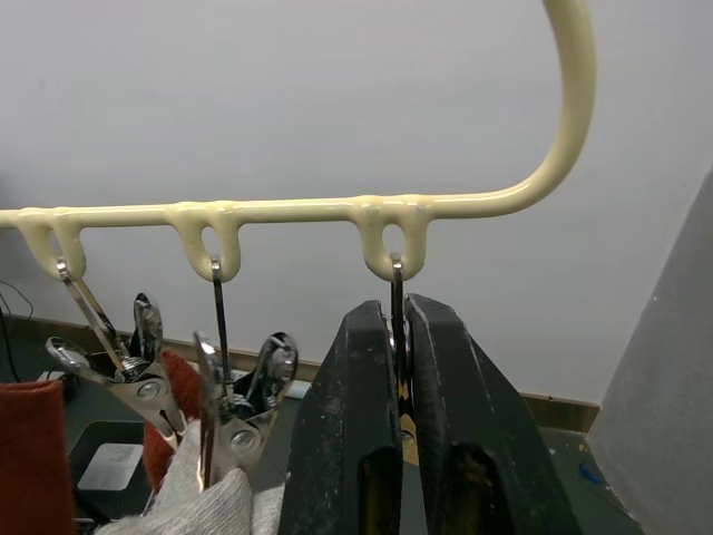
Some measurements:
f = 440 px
- Compute the depth of pixel column 492, row 378 in camera coordinates. Use a full sentence.
- From the viewpoint of this photo, pixel column 492, row 378 is 2.7 inches away.
- How far from pixel column 164, row 215 is pixel column 303, row 408? Use a full sentence.
- The vector from pixel column 303, row 408 to pixel column 164, row 215 has a length of 3.2 inches.
- Please report the distance between the lens and pixel column 365, row 396. Use a full sentence.
- Looking through the camera, pixel column 365, row 396 is about 2.6 inches away.
- How far apart are pixel column 400, row 285 and pixel column 365, row 396 in real space, point to point? Use a full sentence.
- Between pixel column 400, row 285 and pixel column 365, row 396, the distance is 1.8 inches.
- What's the depth to pixel column 361, row 366? Use a full sentence.
- Pixel column 361, row 366 appears at a camera distance of 2.8 inches.
- Is pixel column 400, row 285 farther from the camera than pixel column 303, row 408?
- Yes.
- Between pixel column 492, row 378 and pixel column 361, row 366, what's the distance? Use a full sentence.
- The distance from pixel column 492, row 378 to pixel column 361, row 366 is 0.8 inches.
